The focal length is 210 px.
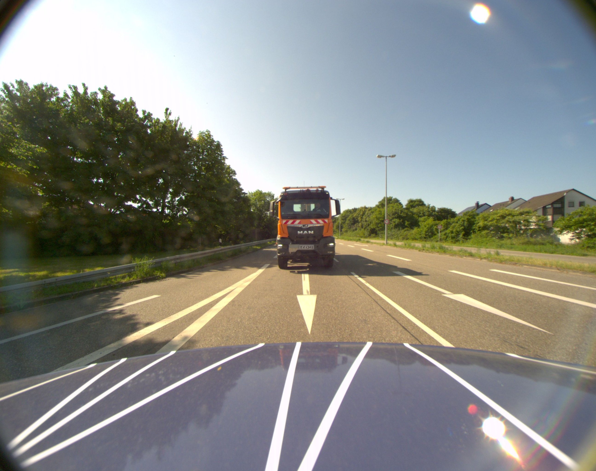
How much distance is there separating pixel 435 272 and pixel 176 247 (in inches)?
870

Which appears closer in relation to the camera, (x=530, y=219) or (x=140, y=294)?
(x=140, y=294)

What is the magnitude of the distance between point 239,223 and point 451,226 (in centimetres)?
3252

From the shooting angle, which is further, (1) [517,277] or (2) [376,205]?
(2) [376,205]

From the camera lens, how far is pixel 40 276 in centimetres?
818

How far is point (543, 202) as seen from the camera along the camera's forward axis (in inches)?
1879

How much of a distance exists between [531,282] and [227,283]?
9.77 metres

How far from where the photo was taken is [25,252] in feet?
45.9

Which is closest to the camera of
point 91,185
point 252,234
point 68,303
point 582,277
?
point 68,303

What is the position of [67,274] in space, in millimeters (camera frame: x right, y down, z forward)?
(-9563, 1510, 8653)

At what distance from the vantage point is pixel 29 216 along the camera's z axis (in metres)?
15.0

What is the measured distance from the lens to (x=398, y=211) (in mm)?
51296

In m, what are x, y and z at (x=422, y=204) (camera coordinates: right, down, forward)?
(37.46, -9.99, 63.36)

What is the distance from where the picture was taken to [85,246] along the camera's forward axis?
15539 millimetres

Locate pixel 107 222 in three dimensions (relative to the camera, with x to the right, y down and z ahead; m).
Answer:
(-12.60, -0.99, 13.72)

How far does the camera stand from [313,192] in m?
8.75

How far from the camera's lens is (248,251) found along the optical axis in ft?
62.8

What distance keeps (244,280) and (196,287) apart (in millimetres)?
1648

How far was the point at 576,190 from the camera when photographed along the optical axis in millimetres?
44949

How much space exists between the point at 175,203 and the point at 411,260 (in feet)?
64.7

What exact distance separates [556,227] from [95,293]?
1277 inches

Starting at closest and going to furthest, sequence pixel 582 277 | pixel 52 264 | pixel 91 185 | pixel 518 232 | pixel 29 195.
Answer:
pixel 582 277, pixel 29 195, pixel 52 264, pixel 91 185, pixel 518 232

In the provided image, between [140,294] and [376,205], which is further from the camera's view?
[376,205]
